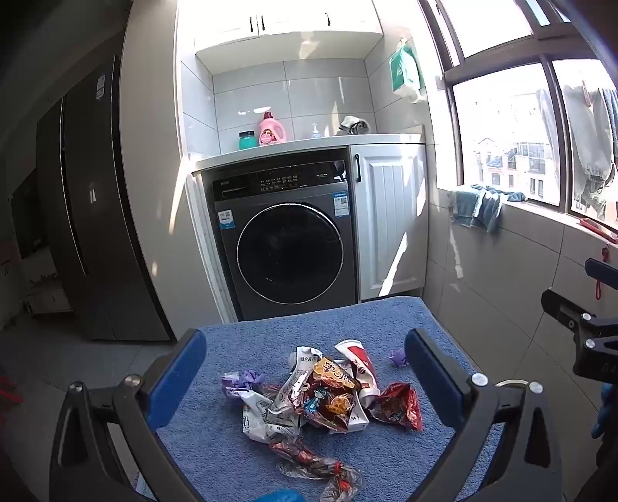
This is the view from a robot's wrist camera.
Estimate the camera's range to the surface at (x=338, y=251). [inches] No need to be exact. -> Roughly 42in
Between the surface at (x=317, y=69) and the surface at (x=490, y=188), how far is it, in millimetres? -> Roughly 1370mm
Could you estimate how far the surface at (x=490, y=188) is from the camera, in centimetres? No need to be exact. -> Roughly 69cm
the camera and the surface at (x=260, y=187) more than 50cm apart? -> Yes
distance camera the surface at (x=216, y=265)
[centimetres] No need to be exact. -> Roughly 105cm
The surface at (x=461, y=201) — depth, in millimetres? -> Roughly 796mm
